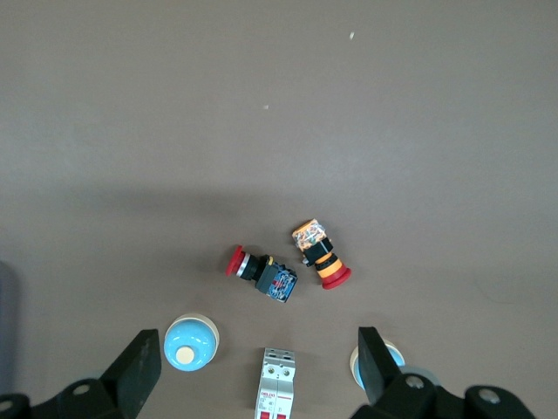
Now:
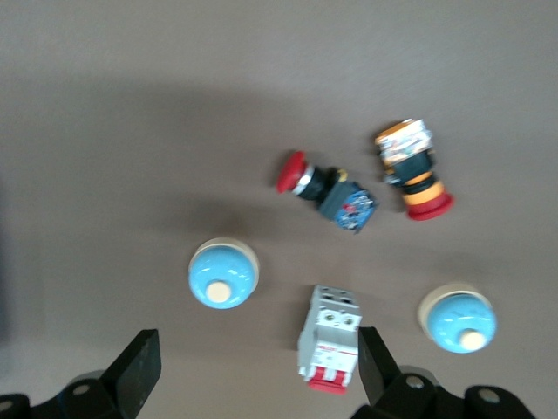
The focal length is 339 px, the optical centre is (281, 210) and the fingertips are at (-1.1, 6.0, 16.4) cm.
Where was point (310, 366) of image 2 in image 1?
[257, 411]
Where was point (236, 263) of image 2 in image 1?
[199, 332]
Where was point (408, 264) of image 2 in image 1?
[332, 325]
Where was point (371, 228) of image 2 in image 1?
[297, 297]
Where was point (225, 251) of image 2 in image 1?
[191, 323]
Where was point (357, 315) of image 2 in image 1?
[293, 367]
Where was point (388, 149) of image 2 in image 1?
[299, 240]
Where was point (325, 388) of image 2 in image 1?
out of view
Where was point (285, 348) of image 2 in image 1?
[245, 406]
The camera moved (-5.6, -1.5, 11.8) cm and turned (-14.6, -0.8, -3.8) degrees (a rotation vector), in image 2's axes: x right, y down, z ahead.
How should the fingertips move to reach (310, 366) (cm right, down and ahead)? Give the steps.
Match in image 1: (257, 411)
Lens distortion: small
Corrected for the turn = (257, 411) rotated by (14.6, 0.8, 3.8) degrees = (255, 306)
Shift in y = 306 - 366 = -60 px
Pixels from centre = 306 - 210 = 96 px
Depth = (focal length · move down - pixels from centre · move ahead) / shift = (339 · (-1.5) - 96 · 11.8) / (-60) = (-508.5 - 1132.8) / (-60) = -1641.3 / (-60) = 27.4 cm
Right of the camera = (x - centre x) · depth / focal length = (310 - 281) · 27.4 / 339 = 2.3 cm
Down from the camera = (y - centre y) · depth / focal length = (366 - 210) · 27.4 / 339 = 12.6 cm
From the fingertips = (right, down, depth) - fingertips = (2.3, 12.6, 27.4) - (-1.1, 6.0, 16.4) = (3.4, 6.6, 11.0) cm
Between the fingers? no
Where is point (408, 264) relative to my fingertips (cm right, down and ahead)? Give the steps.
Match in image 1: (332, 325)
Lens distortion: small
Corrected for the turn = (332, 325) rotated by (14.6, 0.8, 3.8) degrees = (330, 238)
Shift in x = 330 - 408 = -78 px
Pixels from centre = 330 - 281 = 49 px
Depth = (focal length · move right - pixels from centre · move ahead) / shift = (339 · (-5.6) - 49 · 11.8) / (-78) = (-1898.4 - 578.2) / (-78) = -2476.6 / (-78) = 31.8 cm
Right of the camera = (x - centre x) · depth / focal length = (408 - 281) · 31.8 / 339 = 11.9 cm
Down from the camera = (y - centre y) · depth / focal length = (264 - 210) · 31.8 / 339 = 5.1 cm
From the fingertips = (right, down, depth) - fingertips = (11.9, 5.1, 31.8) - (-1.1, 6.0, 16.4) = (13.0, -0.9, 15.4) cm
Between the fingers? no
